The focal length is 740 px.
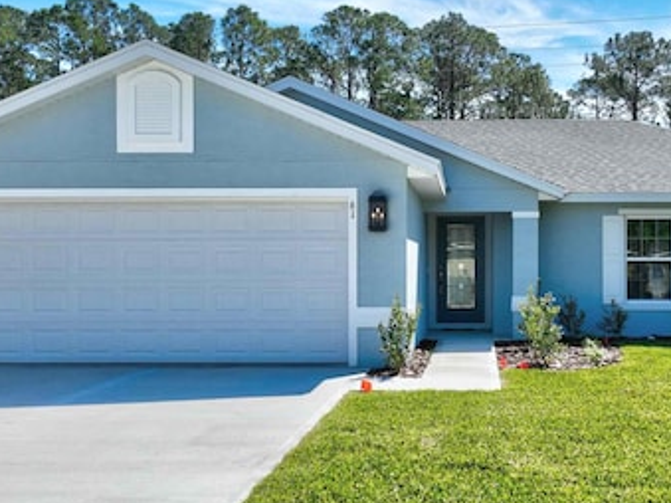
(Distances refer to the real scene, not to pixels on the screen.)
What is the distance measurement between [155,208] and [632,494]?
25.0 feet

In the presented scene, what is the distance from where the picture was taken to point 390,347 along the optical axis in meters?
9.10

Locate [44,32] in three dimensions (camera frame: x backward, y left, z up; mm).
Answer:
(-36353, 12943, 9922)

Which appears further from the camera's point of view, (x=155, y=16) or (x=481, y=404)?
(x=155, y=16)

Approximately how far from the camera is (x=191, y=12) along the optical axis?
34.6m

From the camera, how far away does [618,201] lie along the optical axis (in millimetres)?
12000

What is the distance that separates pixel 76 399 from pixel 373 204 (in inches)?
160

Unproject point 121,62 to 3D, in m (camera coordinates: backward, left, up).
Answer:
(-9.98, 2.64, 2.39)

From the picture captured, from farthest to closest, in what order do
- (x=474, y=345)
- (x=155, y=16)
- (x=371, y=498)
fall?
(x=155, y=16)
(x=474, y=345)
(x=371, y=498)

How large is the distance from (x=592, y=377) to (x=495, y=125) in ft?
31.8

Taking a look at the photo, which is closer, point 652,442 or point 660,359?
point 652,442

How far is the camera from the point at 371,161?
9750 mm

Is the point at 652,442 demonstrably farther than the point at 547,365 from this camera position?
No

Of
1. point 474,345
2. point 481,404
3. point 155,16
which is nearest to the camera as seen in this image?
point 481,404

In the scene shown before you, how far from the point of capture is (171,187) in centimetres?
1017

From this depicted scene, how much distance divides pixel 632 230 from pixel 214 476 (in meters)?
9.50

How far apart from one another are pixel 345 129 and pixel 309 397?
11.6ft

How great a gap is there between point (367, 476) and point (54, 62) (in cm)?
3522

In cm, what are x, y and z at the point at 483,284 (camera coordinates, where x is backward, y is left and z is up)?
(-1361, -279, -61)

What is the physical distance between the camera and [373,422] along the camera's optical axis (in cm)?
658

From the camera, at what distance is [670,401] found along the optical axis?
6.98 m

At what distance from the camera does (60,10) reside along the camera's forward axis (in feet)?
120

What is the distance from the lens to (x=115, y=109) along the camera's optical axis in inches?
404
